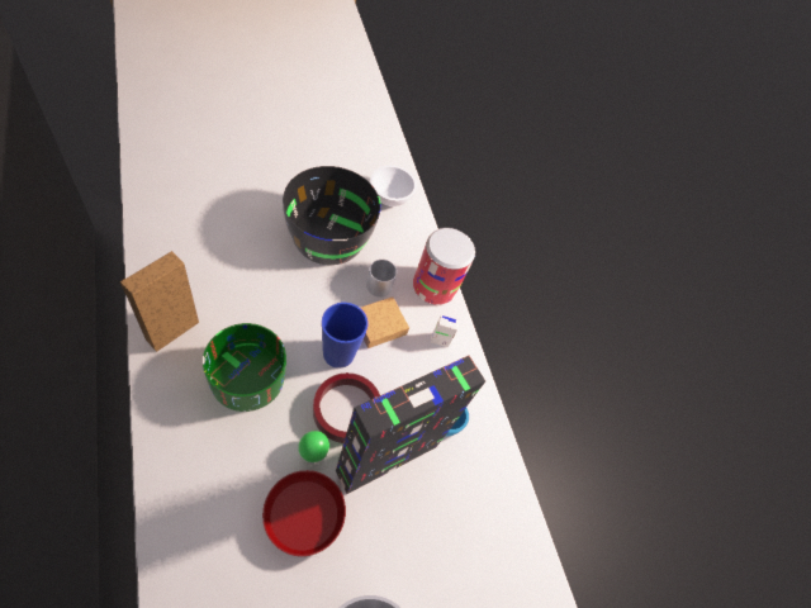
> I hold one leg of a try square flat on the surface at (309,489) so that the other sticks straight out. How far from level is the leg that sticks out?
Approx. 89°.
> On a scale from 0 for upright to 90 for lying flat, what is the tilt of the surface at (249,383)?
Approx. 90°.
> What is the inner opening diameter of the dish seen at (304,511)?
Approx. 10 centimeters.
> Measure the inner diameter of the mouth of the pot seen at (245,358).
Approx. 10 centimeters.
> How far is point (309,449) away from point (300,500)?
Approx. 7 centimeters.
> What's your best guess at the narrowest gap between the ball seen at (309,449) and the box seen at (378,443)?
Approx. 2 centimeters.
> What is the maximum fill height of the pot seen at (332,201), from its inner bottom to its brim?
Approx. 8 centimeters.
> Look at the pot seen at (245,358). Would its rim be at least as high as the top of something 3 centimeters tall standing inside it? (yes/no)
Yes.
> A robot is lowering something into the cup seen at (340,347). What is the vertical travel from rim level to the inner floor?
Approx. 9 centimeters.
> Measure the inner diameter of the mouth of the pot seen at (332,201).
Approx. 15 centimeters.
